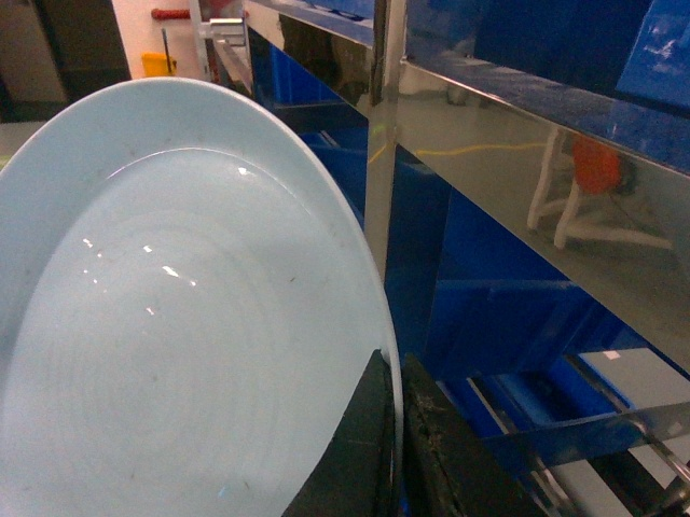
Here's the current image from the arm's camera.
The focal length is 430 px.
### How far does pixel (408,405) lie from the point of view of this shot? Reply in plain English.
Roughly 83 mm.

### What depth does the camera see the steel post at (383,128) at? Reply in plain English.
I'd estimate 237 mm.

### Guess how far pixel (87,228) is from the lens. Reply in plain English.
152 mm from the camera.

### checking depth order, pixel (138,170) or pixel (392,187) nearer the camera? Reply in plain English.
That's pixel (138,170).

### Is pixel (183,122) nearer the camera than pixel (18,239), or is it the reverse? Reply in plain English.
Pixel (183,122), by the look of it.

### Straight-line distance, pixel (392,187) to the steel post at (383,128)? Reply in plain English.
Around 33 mm, point to point.

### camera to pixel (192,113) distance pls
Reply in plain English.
Estimated at 126 mm.

